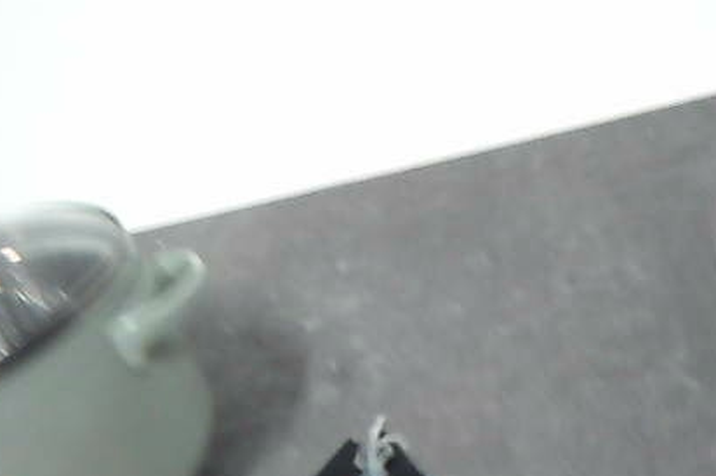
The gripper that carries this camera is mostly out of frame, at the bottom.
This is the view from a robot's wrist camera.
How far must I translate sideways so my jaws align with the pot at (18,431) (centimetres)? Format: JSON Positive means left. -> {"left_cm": 14.5}
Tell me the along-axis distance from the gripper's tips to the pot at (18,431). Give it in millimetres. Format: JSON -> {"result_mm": 164}
